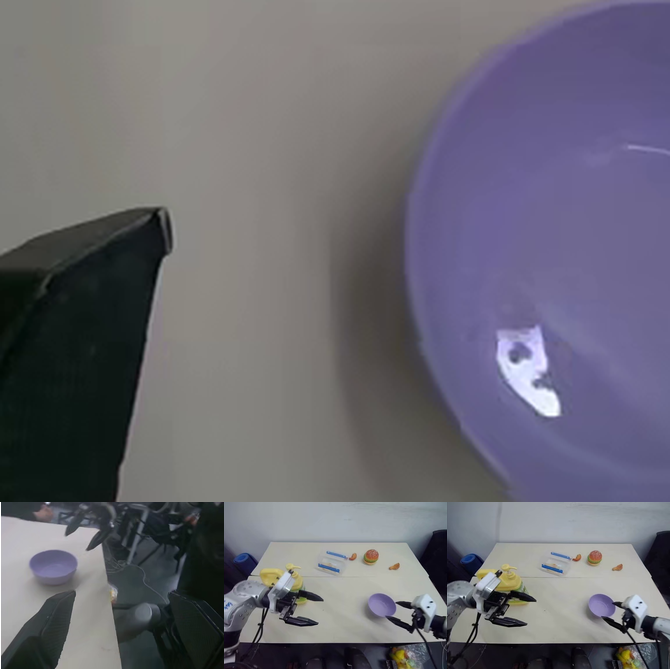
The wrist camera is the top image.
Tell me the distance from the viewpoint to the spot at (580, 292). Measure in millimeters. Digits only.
233
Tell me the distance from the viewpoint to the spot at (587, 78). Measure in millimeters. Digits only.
229
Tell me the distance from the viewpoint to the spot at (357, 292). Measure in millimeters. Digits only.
244
